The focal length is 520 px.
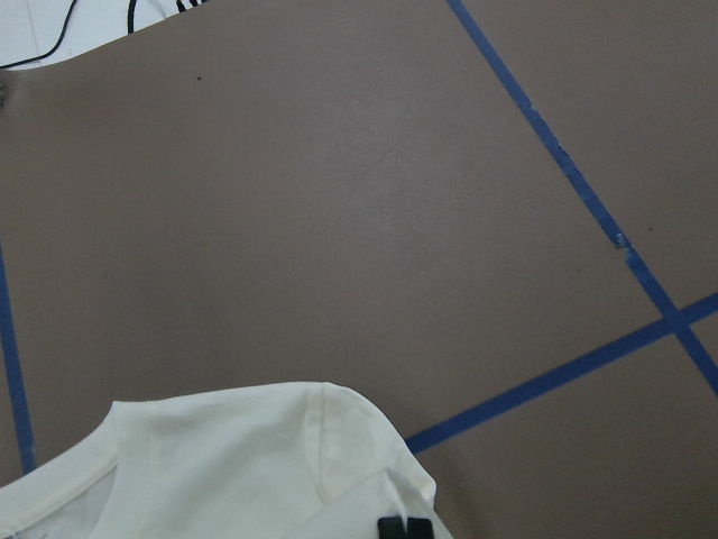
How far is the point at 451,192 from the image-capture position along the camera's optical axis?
357 millimetres

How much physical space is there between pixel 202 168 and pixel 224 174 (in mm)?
19

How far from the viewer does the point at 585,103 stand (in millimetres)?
371

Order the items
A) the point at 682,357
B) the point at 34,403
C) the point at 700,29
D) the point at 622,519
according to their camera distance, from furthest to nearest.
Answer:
the point at 700,29 → the point at 34,403 → the point at 682,357 → the point at 622,519

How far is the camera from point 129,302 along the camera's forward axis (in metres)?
0.35

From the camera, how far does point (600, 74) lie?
1.239 feet

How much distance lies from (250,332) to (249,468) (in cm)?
8.2

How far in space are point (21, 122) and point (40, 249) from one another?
0.12 meters

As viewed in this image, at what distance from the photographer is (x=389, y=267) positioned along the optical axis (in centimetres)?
34.2

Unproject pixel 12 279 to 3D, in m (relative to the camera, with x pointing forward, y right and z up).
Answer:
(0.371, -0.249, -0.008)

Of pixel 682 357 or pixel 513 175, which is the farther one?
pixel 513 175

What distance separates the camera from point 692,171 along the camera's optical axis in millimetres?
342

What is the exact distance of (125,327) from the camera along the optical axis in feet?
1.14

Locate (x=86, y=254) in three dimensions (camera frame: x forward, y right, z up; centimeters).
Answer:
(37.1, -19.6, 1.0)

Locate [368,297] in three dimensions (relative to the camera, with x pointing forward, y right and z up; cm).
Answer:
(33.7, 0.5, -1.9)

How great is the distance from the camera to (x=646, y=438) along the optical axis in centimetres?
28.8

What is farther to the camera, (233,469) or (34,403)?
(34,403)

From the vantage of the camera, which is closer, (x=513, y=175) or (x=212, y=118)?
(x=513, y=175)

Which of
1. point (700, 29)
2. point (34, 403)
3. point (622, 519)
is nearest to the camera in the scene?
point (622, 519)

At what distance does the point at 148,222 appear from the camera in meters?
0.38

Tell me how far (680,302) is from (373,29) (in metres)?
0.30

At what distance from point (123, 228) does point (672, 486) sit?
38.2cm

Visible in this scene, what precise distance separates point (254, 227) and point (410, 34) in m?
0.20
